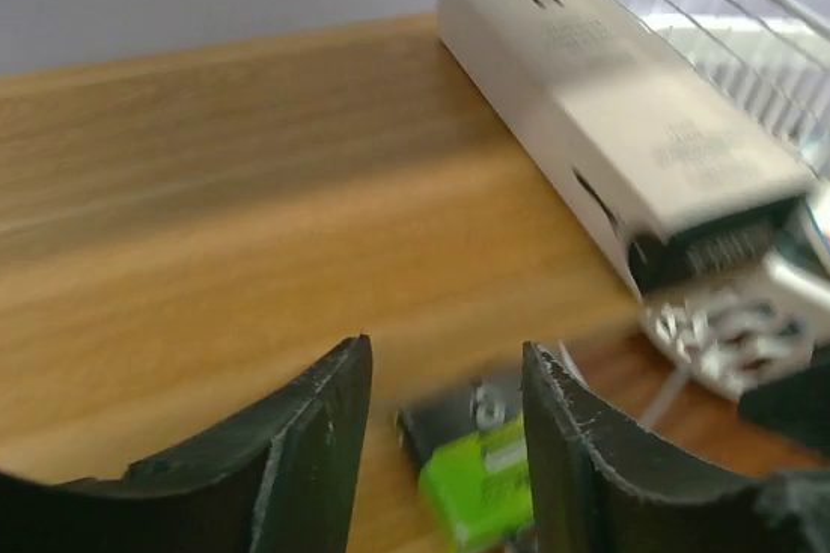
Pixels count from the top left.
How far is the white carton located at (674, 180) from the end of the gripper fingers? (Unit: cm) Answer in a sentence. I'd put it at 8.0 centimetres.
